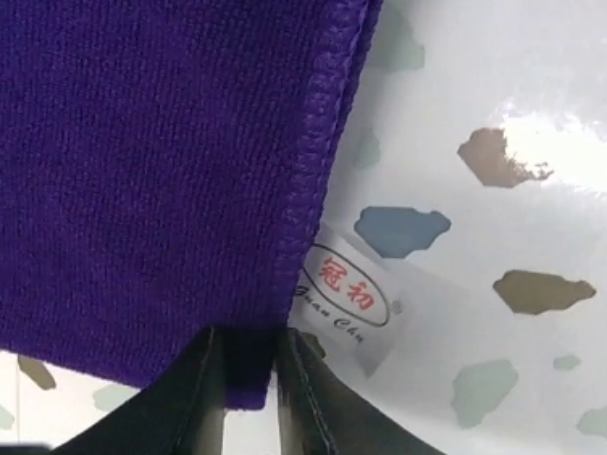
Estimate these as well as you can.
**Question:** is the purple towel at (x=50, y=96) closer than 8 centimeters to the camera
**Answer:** no

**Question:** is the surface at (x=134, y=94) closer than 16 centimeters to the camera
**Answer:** yes

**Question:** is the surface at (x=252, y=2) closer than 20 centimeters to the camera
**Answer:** yes

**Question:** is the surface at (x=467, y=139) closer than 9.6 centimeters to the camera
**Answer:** no

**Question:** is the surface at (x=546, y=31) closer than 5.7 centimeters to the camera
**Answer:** no

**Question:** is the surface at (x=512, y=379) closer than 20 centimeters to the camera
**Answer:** yes

